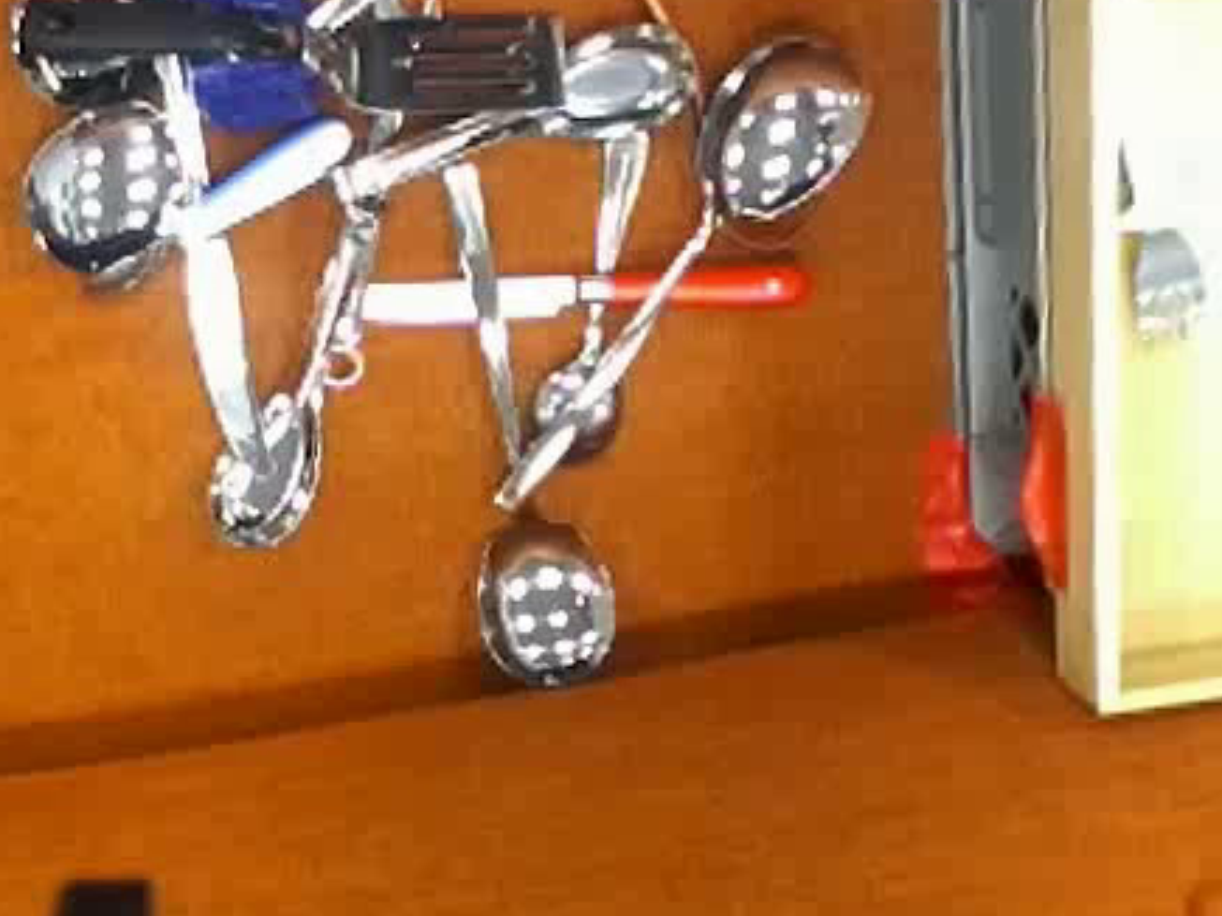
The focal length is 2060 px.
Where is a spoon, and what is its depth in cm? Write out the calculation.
Position in the image: (537, 597)
Edge pixels: (544, 518), (544, 687)
Apparent span = 687 - 518 = 169 px
Real span ~ 7.9 cm
Depth = focal length * real span / apparent span = 2060 * 7.9 / 169 = 96.3 cm
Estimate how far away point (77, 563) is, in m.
0.96
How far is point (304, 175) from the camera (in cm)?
86.6
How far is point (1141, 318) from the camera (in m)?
0.79
